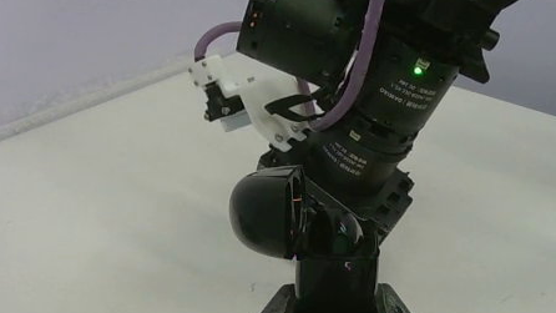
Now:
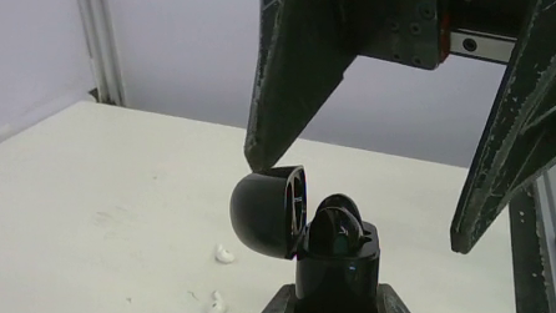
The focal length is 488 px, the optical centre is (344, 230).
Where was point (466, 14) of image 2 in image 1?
moved
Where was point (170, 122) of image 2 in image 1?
hidden
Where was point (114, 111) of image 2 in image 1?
hidden
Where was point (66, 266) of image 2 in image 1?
[243, 166]
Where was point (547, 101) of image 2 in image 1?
moved
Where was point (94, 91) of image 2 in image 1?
hidden
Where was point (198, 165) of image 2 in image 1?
hidden
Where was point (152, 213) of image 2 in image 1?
hidden
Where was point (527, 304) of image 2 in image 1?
out of view
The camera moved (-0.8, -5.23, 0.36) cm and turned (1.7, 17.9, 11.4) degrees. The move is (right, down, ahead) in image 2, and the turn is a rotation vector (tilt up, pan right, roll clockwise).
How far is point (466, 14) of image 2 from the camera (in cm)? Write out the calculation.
Match in image 1: it moved, so can't triangulate
Depth by eye ≈ 18.4 cm
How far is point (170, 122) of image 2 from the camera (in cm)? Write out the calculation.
Match in image 1: hidden, so can't triangulate
Depth by eye ≈ 76.3 cm
